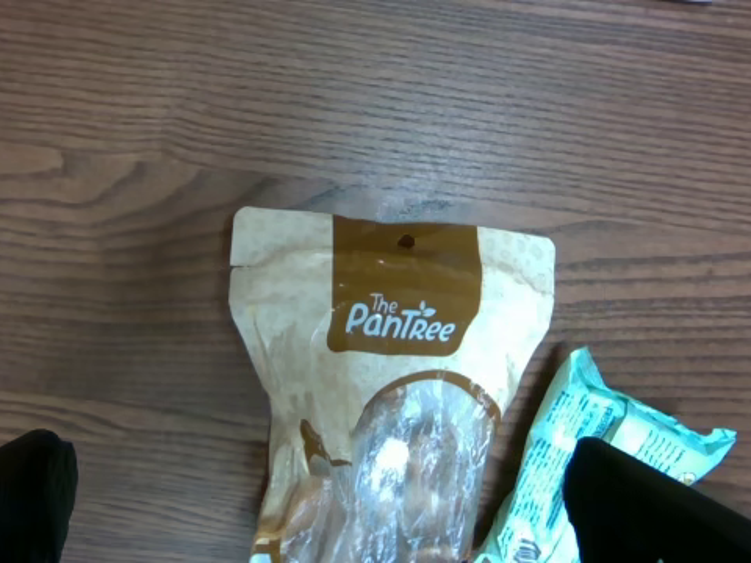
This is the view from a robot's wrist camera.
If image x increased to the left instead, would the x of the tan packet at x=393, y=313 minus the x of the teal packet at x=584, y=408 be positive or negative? positive
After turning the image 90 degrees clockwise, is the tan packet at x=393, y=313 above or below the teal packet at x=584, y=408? above
